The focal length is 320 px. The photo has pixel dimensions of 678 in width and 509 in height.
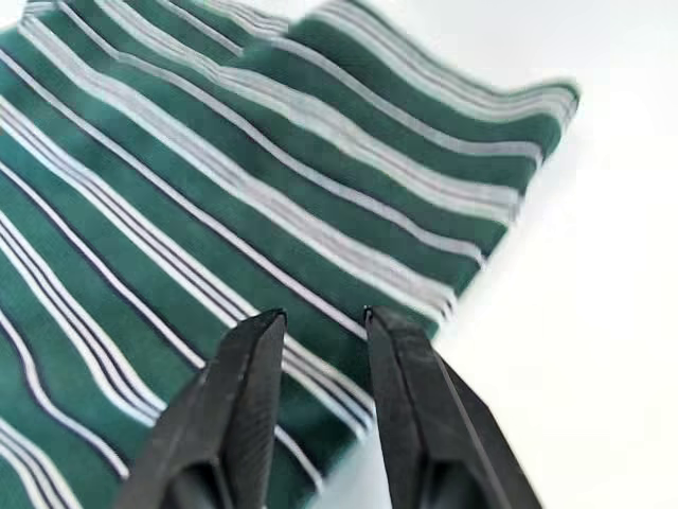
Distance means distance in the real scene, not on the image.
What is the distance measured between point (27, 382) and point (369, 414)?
11.4cm

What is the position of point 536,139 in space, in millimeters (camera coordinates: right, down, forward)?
(75, -52, 121)

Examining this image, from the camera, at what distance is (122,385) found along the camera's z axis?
0.345 ft

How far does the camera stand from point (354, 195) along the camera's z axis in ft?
0.397

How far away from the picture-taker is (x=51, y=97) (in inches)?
5.91

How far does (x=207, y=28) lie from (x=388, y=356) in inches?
7.04

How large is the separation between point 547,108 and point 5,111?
23.9cm

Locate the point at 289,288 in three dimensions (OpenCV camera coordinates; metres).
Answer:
(-0.016, 0.004, 0.112)

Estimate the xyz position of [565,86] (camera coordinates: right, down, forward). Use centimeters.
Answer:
(9.0, -7.5, 12.6)

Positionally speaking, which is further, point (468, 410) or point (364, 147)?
point (364, 147)

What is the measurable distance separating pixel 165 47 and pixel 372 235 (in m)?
0.141

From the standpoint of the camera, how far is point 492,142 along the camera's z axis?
0.408ft

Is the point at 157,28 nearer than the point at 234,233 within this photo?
No

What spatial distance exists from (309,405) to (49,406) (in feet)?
0.284

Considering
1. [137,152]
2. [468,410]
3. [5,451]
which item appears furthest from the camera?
[137,152]

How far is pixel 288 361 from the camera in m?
0.104

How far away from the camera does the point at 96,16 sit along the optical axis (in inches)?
6.60

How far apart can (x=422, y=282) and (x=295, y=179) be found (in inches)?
2.45

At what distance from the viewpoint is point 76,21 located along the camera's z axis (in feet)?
0.551

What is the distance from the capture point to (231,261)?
11.6cm

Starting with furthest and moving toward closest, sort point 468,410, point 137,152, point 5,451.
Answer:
point 137,152
point 5,451
point 468,410

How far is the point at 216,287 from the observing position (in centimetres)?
11.3
